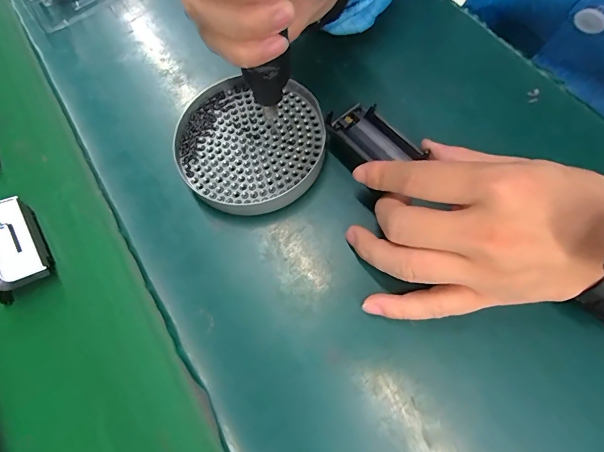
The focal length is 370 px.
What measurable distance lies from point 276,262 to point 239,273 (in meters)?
0.028

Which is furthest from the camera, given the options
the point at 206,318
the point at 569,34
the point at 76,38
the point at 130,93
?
the point at 76,38

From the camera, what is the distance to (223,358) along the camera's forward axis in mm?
242

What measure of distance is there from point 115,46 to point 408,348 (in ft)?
1.209

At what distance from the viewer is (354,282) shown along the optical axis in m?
0.253

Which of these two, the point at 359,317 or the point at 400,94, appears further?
the point at 400,94

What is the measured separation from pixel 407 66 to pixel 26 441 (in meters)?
0.397

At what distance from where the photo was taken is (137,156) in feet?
0.978

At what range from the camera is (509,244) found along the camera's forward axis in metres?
0.194

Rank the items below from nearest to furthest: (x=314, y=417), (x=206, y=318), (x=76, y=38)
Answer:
(x=314, y=417)
(x=206, y=318)
(x=76, y=38)

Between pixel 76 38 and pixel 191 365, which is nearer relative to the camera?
pixel 191 365

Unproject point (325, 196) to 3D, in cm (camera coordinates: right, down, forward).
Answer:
(1.7, -2.2, 27.6)

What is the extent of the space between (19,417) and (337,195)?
26.7cm

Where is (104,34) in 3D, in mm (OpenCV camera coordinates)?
(-197, -191, 361)

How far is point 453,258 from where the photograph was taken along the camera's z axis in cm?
20.8

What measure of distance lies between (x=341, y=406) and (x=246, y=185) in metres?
0.160

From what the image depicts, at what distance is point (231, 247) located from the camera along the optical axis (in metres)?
0.270

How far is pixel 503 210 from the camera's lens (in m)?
0.189

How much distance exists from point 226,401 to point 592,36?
345 millimetres

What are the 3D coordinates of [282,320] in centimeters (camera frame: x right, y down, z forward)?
(-1.3, 6.3, 25.1)

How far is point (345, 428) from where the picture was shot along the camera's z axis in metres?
0.223

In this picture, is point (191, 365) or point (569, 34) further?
point (569, 34)

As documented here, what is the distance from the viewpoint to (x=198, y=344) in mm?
246
